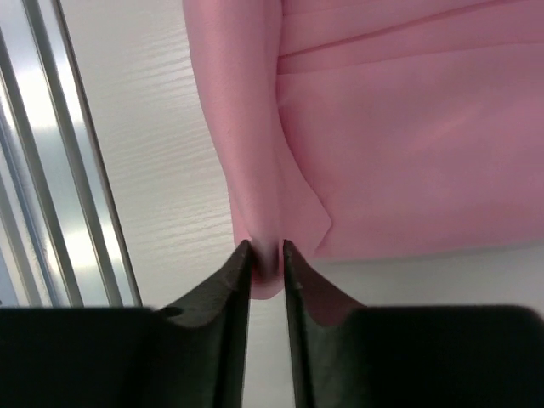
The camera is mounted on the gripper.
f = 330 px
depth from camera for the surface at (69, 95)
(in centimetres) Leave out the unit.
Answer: 20.6
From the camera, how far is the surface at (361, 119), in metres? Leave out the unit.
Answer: 0.179
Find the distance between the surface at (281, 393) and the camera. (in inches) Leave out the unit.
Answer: 8.7
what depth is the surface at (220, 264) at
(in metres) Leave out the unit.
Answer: 0.212
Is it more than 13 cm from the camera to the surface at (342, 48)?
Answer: Yes
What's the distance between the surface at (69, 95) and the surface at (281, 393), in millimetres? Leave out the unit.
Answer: 238
